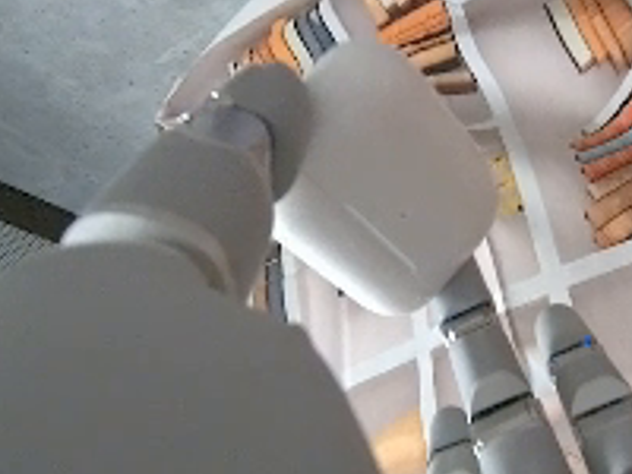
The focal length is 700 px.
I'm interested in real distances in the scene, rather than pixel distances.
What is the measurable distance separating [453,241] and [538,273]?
432 mm

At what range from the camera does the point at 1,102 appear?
1360mm

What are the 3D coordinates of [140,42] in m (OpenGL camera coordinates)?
(-0.267, 0.277, -1.236)

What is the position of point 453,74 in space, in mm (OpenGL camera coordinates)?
(146, 152, -734)

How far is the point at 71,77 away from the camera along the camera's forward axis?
1.307m

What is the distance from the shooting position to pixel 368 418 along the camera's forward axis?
64.1 cm

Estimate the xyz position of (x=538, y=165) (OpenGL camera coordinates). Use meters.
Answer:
(0.196, 0.056, -0.599)

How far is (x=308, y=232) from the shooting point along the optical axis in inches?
5.58

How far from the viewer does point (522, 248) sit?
571 millimetres

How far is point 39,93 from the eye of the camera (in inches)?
52.77

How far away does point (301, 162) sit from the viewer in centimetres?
13.2

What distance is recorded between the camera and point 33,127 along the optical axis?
4.680ft

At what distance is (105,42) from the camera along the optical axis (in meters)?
1.236
